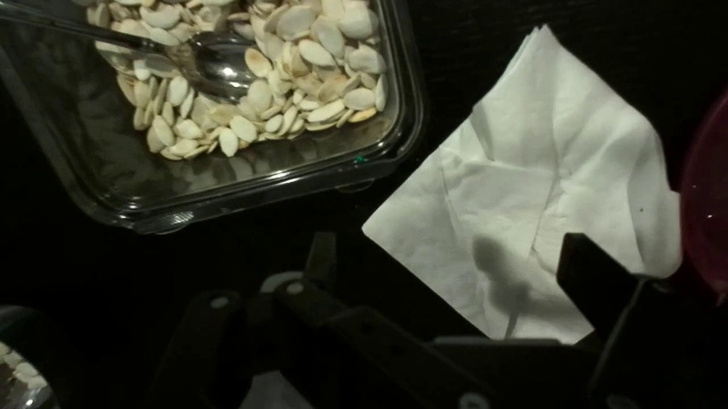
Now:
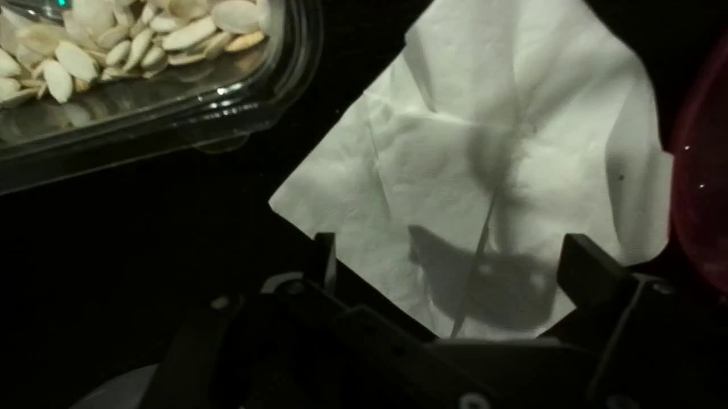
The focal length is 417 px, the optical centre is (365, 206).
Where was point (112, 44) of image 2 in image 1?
[269, 117]
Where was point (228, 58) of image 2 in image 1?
[349, 126]
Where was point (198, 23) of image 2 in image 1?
[332, 103]
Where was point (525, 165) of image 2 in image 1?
[563, 200]
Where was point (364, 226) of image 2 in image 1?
[434, 247]
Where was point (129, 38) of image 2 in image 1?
[281, 113]
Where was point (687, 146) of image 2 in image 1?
[694, 185]
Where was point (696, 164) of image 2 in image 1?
[702, 199]
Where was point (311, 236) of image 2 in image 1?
[393, 255]
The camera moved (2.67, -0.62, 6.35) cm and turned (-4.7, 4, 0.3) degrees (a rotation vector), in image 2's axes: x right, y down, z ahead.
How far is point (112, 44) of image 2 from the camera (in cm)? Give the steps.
Same point in image 1: (269, 117)
Lens distortion: small
Corrected for the turn = (269, 117) rotated by (4.7, -4, -0.3) degrees = (235, 79)
Disparity in x = 235 - 112 = 123 px
Pixels from centre = 235 - 365 = -130 px
Depth = (focal length × move right - pixels from centre × move ahead) / disparity = (417 × 2.67 - (-130) × 6.35) / 123 = (1113.39 - (-825.5)) / 123 = 1938.89 / 123 = 15.8 cm
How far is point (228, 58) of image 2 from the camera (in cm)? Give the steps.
Same point in image 1: (349, 126)
Lens distortion: small
Corrected for the turn = (349, 126) rotated by (4.7, -4, -0.3) degrees = (319, 90)
Disparity in x = 319 - 228 = 91 px
Pixels from centre = 319 - 365 = -46 px
Depth = (focal length × move right - pixels from centre × move ahead) / disparity = (417 × 2.67 - (-46) × 6.35) / 91 = (1113.39 - (-292.1)) / 91 = 1405.49 / 91 = 15.4 cm
